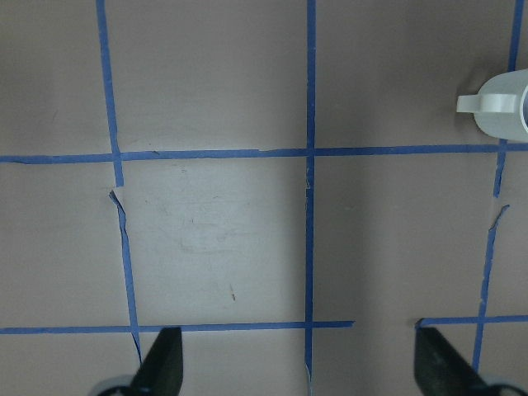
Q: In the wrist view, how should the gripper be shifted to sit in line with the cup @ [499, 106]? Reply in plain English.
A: You point straight at the cup @ [499, 106] after moving 221 mm to the right and 125 mm up.
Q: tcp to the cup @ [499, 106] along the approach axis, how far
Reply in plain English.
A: Along where the gripper points, the separation between its tips and the cup @ [499, 106] is 242 mm.
